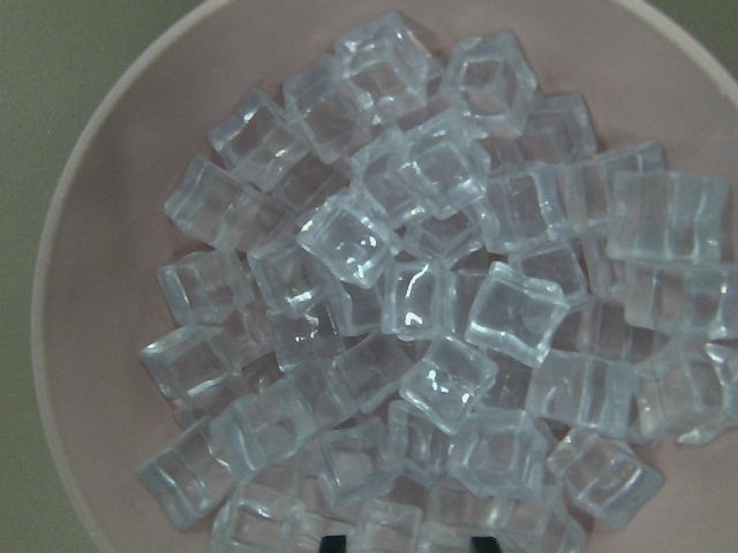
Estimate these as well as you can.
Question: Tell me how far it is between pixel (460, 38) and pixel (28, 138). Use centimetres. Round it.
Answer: 21 cm

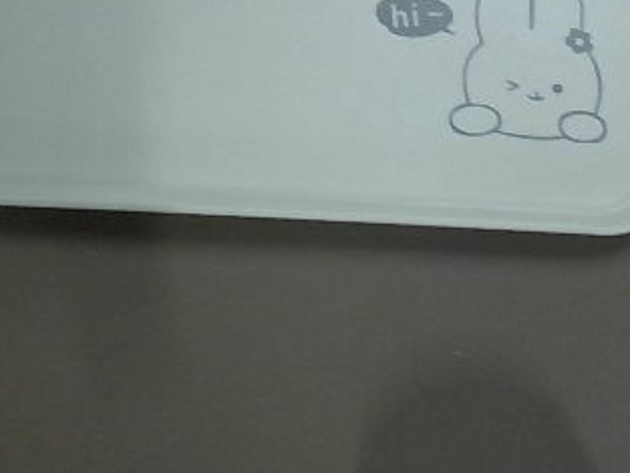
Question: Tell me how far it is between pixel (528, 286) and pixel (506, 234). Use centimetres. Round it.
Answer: 2 cm

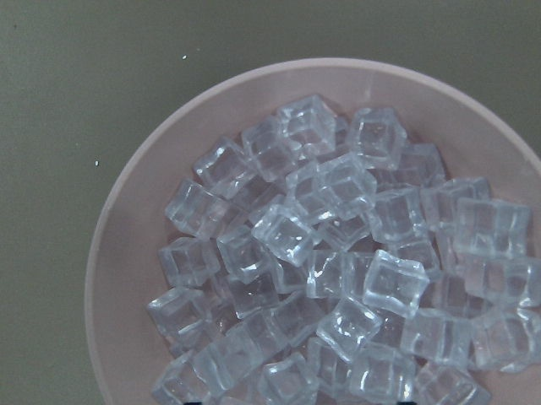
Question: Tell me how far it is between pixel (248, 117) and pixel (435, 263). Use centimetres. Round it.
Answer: 11 cm

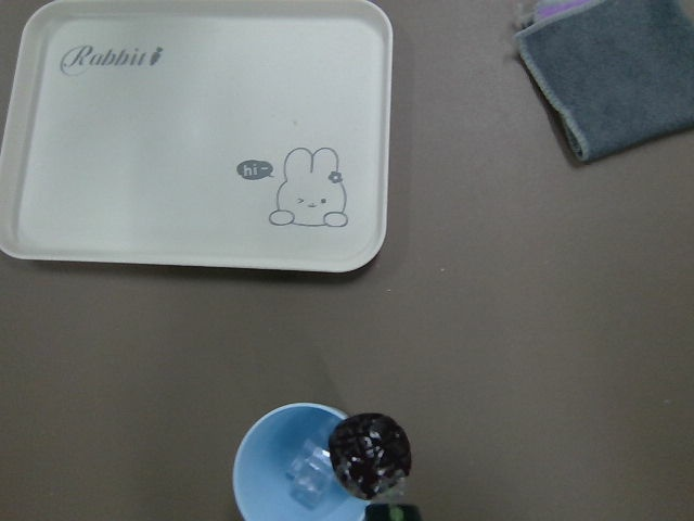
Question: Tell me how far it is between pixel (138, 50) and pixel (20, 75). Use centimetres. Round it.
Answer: 10 cm

